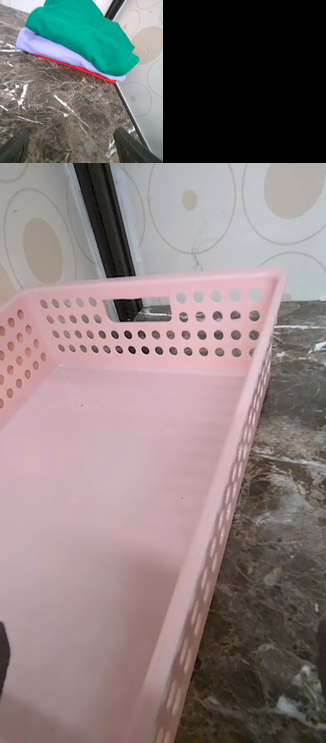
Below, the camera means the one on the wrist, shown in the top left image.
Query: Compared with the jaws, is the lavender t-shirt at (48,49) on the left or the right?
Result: left
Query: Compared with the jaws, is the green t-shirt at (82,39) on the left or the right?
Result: right
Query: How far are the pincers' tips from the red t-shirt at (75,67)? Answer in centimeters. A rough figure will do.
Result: 16
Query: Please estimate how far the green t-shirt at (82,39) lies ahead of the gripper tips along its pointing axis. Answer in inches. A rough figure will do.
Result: 5
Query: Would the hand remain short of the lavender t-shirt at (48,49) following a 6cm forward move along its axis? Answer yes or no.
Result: Yes.
